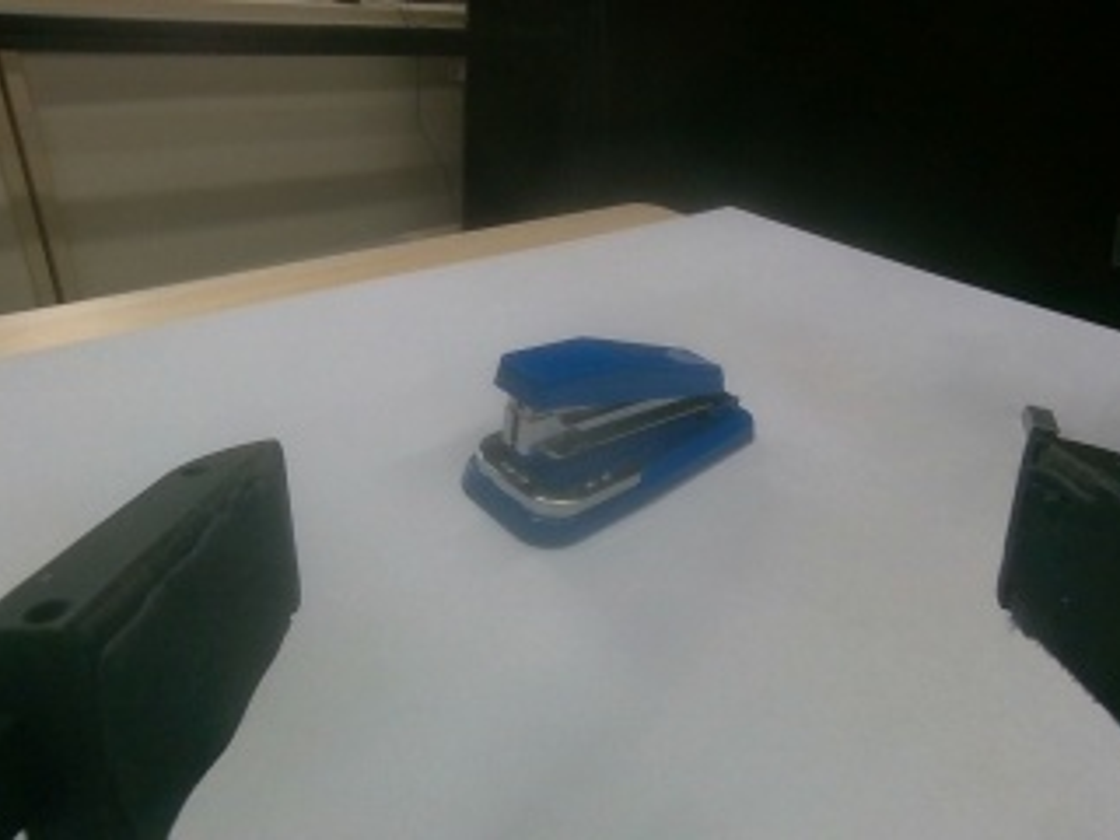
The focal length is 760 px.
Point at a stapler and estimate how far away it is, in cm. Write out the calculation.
Position in the image: (624, 418)
Edge pixels: (466, 493), (695, 358)
Size in pixels = √((695 - 466)² + (493 - 358)²) = 266 px
Physical size ≈ 10.9 cm
Distance from the camera = focal length × physical size / size in pixels = 760 × 10.9 / 266 = 31.1 cm
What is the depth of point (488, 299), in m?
0.456
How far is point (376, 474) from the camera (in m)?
0.295
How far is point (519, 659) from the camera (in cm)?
22.4
